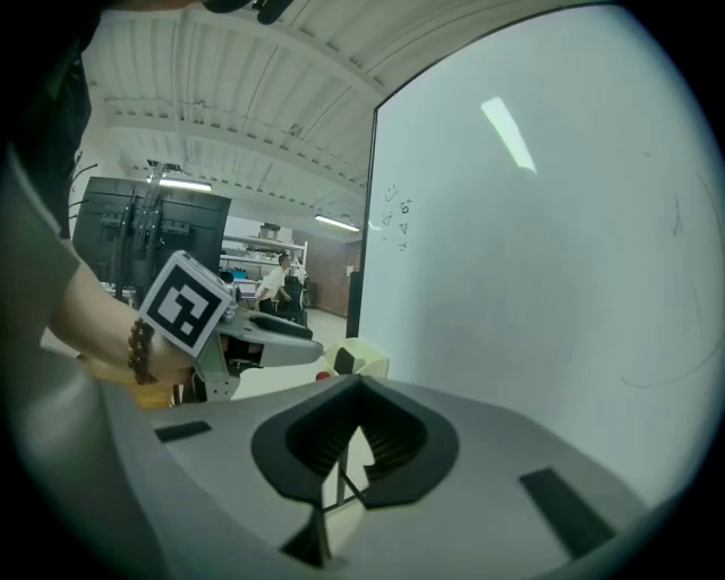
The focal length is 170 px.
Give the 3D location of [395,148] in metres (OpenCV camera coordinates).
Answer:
(0.077, -0.329, 0.335)

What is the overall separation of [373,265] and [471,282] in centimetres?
21.7

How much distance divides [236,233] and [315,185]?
7.281 ft

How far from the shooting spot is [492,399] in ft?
0.55

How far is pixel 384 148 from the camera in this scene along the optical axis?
369 mm

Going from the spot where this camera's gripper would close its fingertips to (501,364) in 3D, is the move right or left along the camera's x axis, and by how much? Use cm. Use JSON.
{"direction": "right", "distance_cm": 17.6}

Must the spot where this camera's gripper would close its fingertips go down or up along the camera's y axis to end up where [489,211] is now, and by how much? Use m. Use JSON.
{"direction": "up", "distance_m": 0.155}

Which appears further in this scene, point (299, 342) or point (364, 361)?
point (364, 361)

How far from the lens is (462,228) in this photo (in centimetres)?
21.9

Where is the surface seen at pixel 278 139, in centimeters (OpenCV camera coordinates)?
(-107.5, -187.1, 162.1)

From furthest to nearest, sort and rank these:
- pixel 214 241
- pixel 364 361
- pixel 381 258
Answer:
pixel 214 241 > pixel 381 258 > pixel 364 361

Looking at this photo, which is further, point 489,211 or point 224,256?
point 224,256

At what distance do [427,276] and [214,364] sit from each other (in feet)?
0.97

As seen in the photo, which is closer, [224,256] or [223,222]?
[223,222]

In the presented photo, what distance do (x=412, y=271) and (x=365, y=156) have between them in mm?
2478

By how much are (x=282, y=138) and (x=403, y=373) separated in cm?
265.5

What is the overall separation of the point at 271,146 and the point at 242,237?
2.05 metres

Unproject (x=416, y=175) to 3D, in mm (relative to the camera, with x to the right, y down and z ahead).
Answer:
(102, -219, 288)

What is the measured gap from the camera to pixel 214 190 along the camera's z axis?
2.45 m

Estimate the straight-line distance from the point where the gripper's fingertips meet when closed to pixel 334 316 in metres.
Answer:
4.50

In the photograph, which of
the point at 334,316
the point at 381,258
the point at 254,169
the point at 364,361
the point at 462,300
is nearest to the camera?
the point at 462,300

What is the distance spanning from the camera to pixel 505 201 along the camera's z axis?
167mm

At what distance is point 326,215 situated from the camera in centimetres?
377.9

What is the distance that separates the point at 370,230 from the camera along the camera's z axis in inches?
15.58

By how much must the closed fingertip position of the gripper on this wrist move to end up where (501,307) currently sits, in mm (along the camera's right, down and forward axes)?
(174, -29, 68)

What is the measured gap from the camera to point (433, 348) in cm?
24.9

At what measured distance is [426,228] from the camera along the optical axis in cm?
27.1
